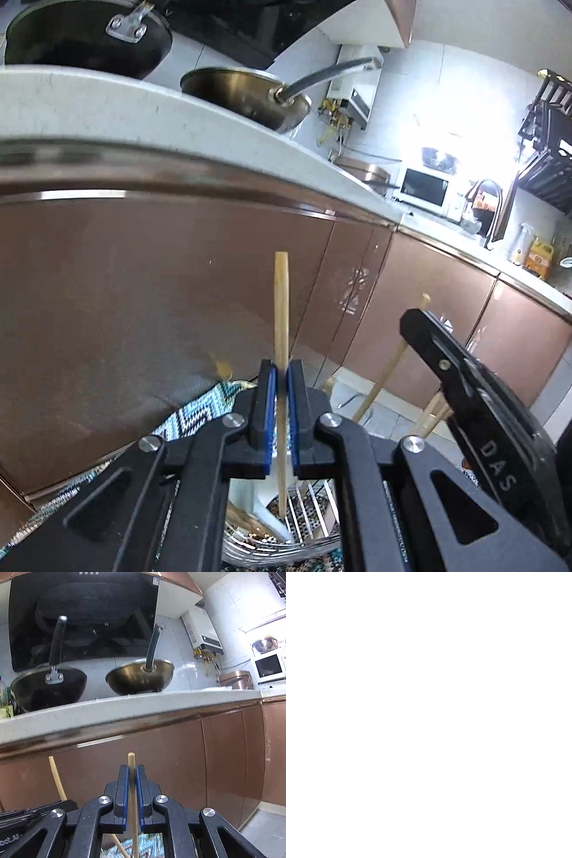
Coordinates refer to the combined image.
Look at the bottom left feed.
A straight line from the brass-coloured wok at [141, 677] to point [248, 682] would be 100.6 cm long.
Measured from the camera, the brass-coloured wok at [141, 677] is 59.7 cm away.
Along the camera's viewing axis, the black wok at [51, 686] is 42.9 cm out.
